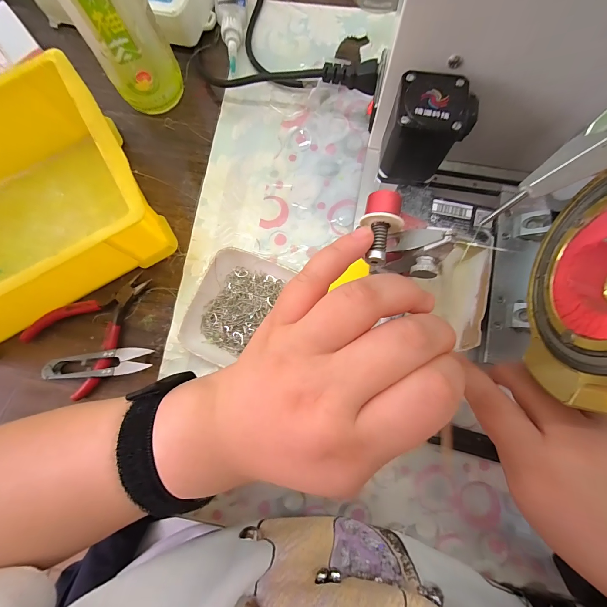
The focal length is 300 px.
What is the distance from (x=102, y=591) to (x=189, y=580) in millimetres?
37

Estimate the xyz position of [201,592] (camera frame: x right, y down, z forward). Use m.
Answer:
(-0.048, 0.135, 0.141)

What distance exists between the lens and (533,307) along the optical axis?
0.17 m

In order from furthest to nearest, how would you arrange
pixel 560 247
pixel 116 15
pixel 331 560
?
pixel 116 15, pixel 331 560, pixel 560 247

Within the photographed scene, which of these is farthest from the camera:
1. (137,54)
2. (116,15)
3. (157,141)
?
(157,141)

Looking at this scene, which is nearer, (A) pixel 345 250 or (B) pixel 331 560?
(A) pixel 345 250

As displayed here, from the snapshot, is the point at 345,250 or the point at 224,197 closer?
the point at 345,250

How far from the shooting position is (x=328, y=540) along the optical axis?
0.20 metres

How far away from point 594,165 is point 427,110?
109 millimetres

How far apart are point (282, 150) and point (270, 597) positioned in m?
0.34

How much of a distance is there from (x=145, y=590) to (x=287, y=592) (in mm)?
70

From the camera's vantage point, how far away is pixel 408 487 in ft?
0.82

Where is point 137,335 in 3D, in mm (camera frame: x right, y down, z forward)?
(-155, 29, 283)

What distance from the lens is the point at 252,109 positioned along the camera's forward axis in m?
0.32

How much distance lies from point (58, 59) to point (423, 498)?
46.4cm

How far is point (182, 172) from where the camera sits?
12.14 inches

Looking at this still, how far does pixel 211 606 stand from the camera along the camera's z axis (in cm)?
13.7

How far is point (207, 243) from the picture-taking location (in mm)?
292

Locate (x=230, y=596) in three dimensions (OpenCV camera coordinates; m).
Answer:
(-0.034, 0.139, 0.144)

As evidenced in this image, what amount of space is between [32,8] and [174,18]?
0.20 m

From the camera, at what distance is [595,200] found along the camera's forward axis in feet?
0.46

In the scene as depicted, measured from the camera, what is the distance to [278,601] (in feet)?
0.50
